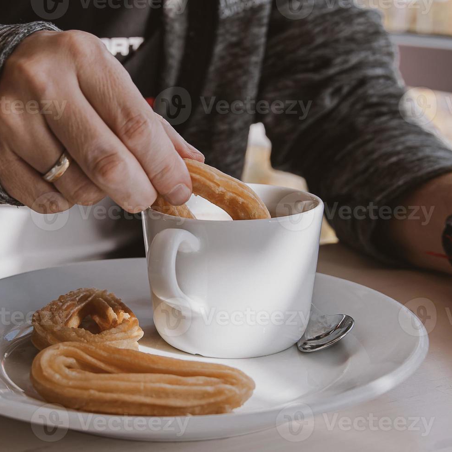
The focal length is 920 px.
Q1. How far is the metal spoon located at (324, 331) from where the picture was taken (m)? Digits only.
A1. 0.51

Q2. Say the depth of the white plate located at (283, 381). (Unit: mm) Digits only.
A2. 466

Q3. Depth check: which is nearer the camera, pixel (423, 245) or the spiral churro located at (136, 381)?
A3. spiral churro located at (136, 381)

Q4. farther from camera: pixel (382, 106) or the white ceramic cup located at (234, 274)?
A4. pixel (382, 106)

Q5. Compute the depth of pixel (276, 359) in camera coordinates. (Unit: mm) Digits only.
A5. 492

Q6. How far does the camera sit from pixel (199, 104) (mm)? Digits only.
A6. 822

